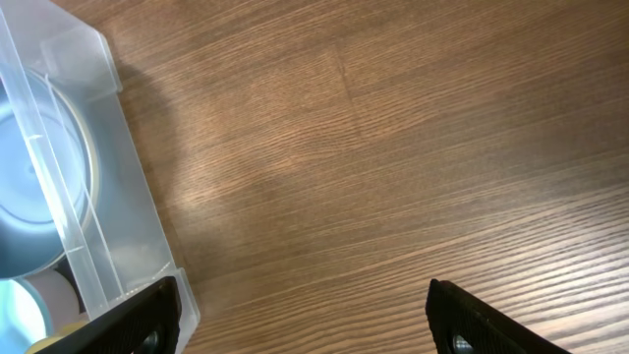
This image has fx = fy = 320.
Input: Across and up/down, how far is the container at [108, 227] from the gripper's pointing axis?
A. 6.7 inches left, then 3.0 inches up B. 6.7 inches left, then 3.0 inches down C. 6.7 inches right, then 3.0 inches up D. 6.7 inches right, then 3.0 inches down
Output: B
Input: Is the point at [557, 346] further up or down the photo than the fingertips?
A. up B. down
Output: B
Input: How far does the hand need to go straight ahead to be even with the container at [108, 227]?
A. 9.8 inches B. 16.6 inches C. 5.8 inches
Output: C
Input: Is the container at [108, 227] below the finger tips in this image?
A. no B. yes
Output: A
